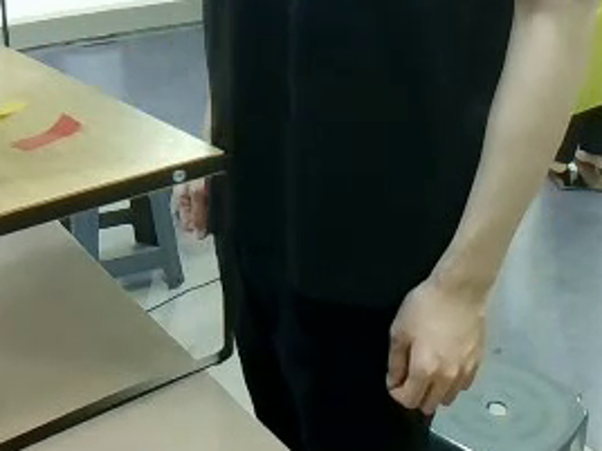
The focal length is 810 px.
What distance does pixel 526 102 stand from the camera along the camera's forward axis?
55.0 centimetres

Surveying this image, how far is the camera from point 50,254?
2.364 feet

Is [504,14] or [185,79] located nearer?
[504,14]

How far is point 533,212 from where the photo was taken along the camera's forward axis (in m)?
2.871

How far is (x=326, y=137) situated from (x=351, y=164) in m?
0.029

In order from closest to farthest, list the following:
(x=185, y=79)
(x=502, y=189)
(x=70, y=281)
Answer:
(x=502, y=189)
(x=70, y=281)
(x=185, y=79)

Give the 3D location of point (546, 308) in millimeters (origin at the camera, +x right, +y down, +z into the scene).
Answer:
(712, 234, 2262)

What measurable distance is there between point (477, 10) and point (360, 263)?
0.767 feet

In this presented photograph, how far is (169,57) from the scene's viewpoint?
174.16 inches

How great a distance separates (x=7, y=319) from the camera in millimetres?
623

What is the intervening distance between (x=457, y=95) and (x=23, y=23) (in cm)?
139.2

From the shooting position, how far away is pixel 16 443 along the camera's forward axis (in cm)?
48.7

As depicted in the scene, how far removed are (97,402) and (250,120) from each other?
30.9 centimetres

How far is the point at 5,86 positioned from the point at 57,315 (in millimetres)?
198

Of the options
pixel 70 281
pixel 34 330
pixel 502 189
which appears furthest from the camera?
pixel 70 281

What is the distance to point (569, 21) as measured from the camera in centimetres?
53.9

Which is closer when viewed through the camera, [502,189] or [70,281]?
[502,189]

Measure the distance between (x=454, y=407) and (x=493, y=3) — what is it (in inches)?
31.56

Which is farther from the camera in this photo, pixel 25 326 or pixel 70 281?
pixel 70 281

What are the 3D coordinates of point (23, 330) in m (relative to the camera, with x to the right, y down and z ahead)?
(-0.219, 0.082, 0.611)

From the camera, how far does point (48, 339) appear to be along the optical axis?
59.9cm

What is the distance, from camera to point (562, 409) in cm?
122.9

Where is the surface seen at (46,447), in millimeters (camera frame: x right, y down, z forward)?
(-164, 141, 489)
